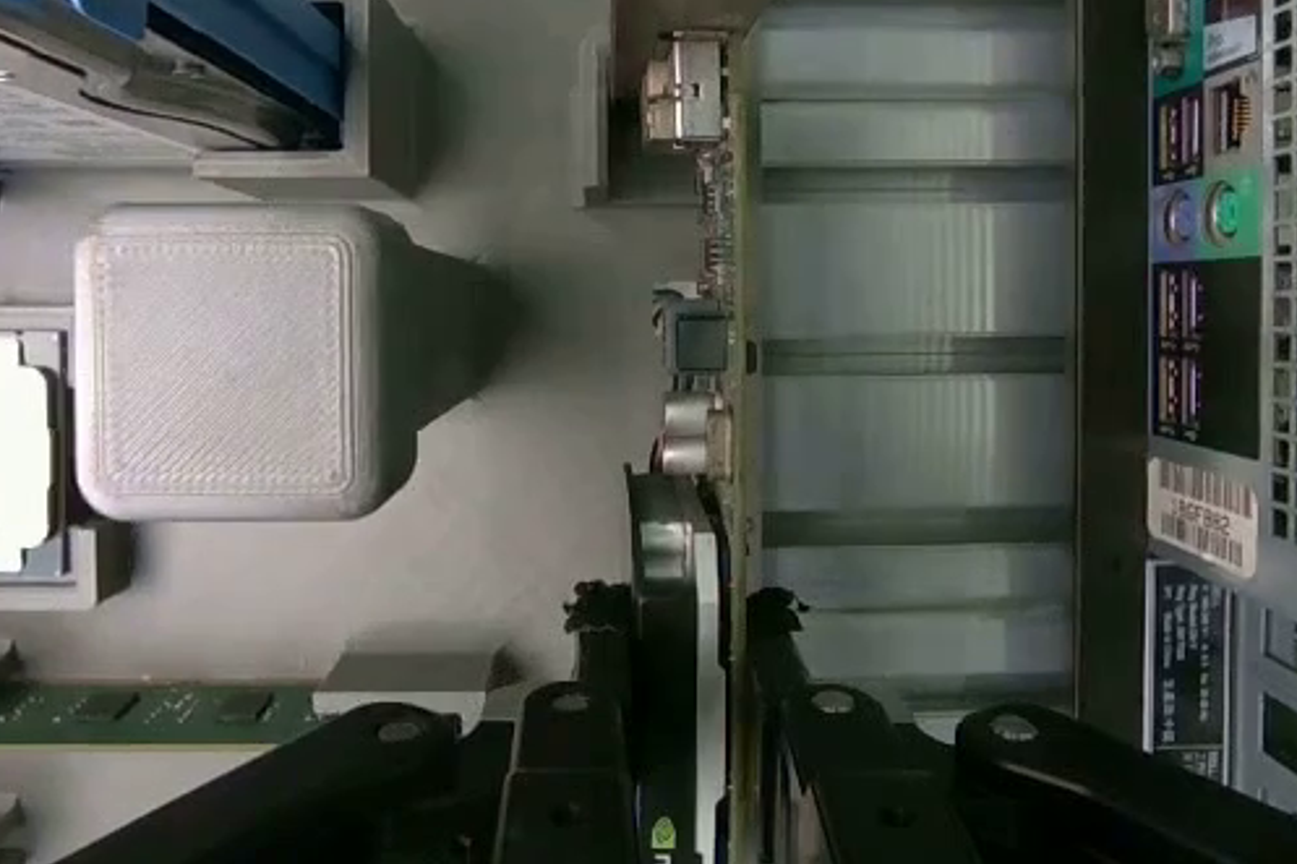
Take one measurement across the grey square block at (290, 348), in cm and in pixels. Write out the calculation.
Real span ≈ 2.8 cm
Opposite edges: (290, 204), (290, 520)
Span in the image = 520 − 204 = 316 px
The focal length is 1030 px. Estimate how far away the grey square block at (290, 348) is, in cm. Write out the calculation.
Depth = focal length × real span / span in the image = 1030 × 2.8 / 316 = 9.1 cm
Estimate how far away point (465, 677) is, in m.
0.217
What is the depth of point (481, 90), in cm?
23.1
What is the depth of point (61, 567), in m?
0.218
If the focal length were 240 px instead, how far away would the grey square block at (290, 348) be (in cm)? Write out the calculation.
Depth = focal length × real span / span in the image = 240 × 2.8 / 316 = 2.1 cm
